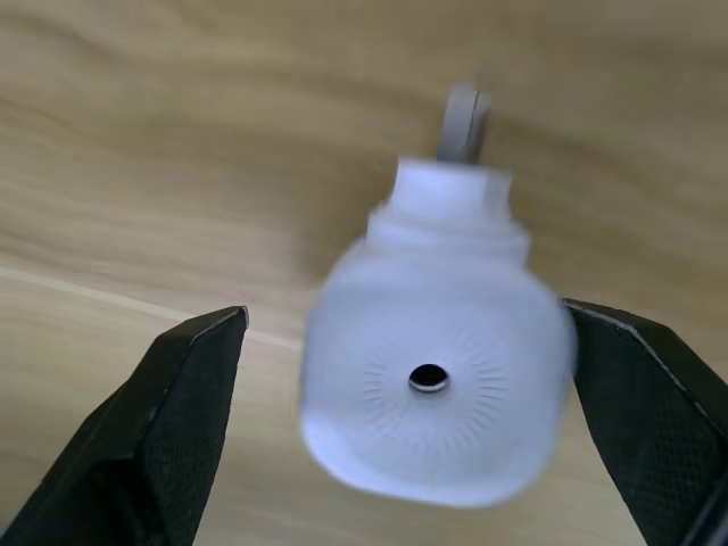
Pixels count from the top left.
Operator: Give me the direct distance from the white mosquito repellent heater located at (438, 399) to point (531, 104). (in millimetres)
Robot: approximately 74 mm
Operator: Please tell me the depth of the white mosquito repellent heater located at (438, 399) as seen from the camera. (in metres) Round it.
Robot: approximately 0.09 m
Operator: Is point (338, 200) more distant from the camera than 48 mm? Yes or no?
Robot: yes
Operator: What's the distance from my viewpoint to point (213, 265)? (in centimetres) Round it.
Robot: approximately 13 cm
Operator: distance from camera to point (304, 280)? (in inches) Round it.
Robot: approximately 5 in
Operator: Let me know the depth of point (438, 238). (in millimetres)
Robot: approximately 85 mm
